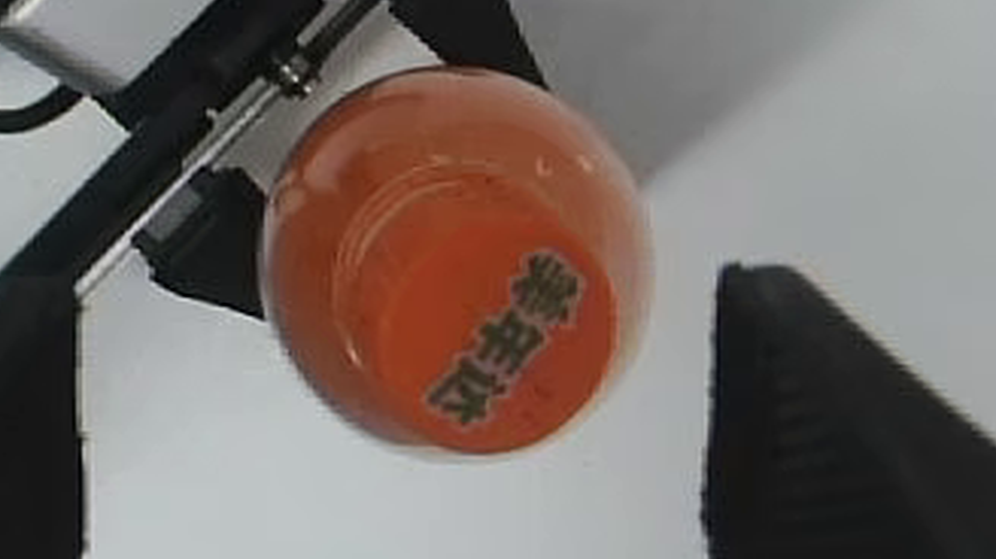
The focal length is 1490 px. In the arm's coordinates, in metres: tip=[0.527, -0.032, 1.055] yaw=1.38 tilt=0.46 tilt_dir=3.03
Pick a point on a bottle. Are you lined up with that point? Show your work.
Bottle: pixel (457, 229)
Where the gripper would land: (413, 313)
Error right in the image ≈ 0.004 m
Error up in the image ≈ 0.009 m
Image right, in the arm's axes = (cos(yaw), sin(yaw)) = (cos(1.38), sin(1.38)) = (0.190, 0.982)
Image up, in the arm's axes = (-sin(yaw), cos(yaw)) = (-0.982, 0.190)
Move = error right × image right + error up × image up = 0.004 × (0.190, 0.982) + 0.009 × (-0.982, 0.190) = (-0.008, 0.006) m
Goal = tip + move = (0.527, -0.032) + (-0.008, 0.006) = (0.519, -0.026) m
Distance to move = √((-0.008)² + 0.006²) = 0.010 m
Lined up (within 0.02 m)? 0.010 < 0.02, so yes
